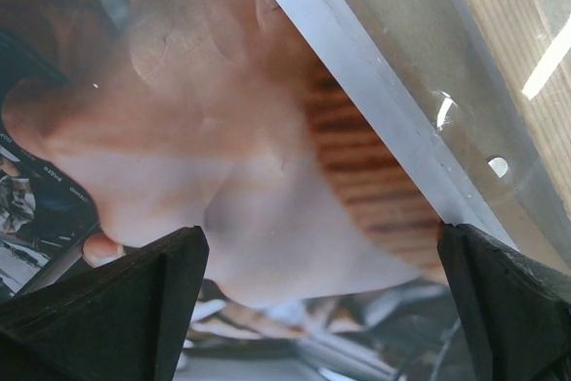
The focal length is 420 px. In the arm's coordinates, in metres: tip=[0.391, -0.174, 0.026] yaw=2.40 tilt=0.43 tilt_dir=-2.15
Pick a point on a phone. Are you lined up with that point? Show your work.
Phone: at (13, 217)
Going straight down, the gripper lands at: (328, 227)
Offset right in the image ≈ -0.118 m
Offset up in the image ≈ 0.000 m
Image right, in the arm's axes = (cos(yaw), sin(yaw)) = (cos(2.40), sin(2.40)) = (-0.737, 0.675)
Image up, in the arm's axes = (-sin(yaw), cos(yaw)) = (-0.675, -0.737)
Move = offset right × image right + offset up × image up = -0.118 × (-0.737, 0.675) + 0.000 × (-0.675, -0.737) = (0.087, -0.080) m
Goal = tip + move = (0.391, -0.174) + (0.087, -0.080) = (0.478, -0.254) m
Distance to move = √(0.087² + (-0.080)²) = 0.118 m
Lined up (within 0.02 m)? 0.118 ≥ 0.02, so no
